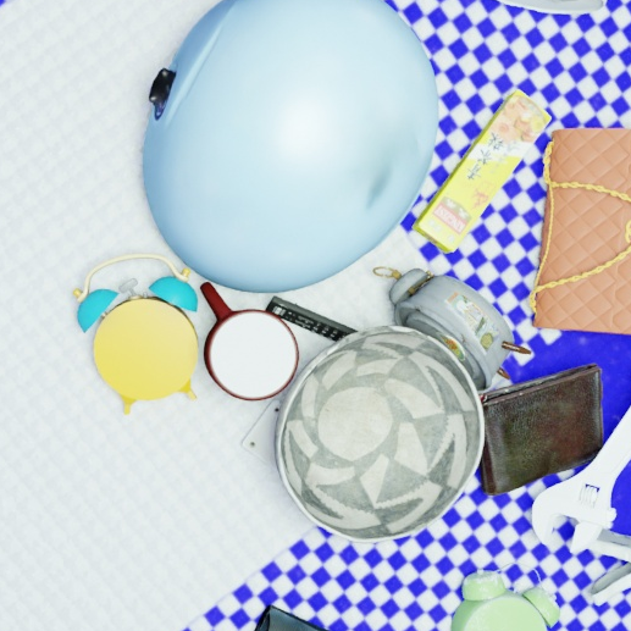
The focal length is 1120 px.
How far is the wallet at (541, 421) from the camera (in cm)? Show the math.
Opposite edges: (597, 366), (486, 493)
Actual span ≈ 14.9 cm
Apparent span = √((597 - 486)² + (493 - 366)²) = 169 px
Distance from the camera = focal length × actual span / apparent span = 1120 × 14.9 / 169 = 98.7 cm
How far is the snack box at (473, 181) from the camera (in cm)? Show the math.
Opposite edges: (534, 101), (431, 242)
Actual span ≈ 15.1 cm
Apparent span = √((534 - 431)² + (242 - 101)²) = 175 px
Distance from the camera = focal length × actual span / apparent span = 1120 × 15.1 / 175 = 96.6 cm
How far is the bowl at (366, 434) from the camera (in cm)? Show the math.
Opposite edges: (378, 325), (378, 541)
Actual span ≈ 18.0 cm
Apparent span = 541 - 325 = 216 px
Distance from the camera = focal length × actual span / apparent span = 1120 × 18.0 / 216 = 93.3 cm
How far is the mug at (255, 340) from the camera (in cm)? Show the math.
Opposite edges: (203, 283), (280, 393)
Actual span ≈ 11.0 cm
Apparent span = √((280 - 203)² + (393 - 283)²) = 134 px
Distance from the camera = focal length × actual span / apparent span = 1120 × 11.0 / 134 = 91.9 cm
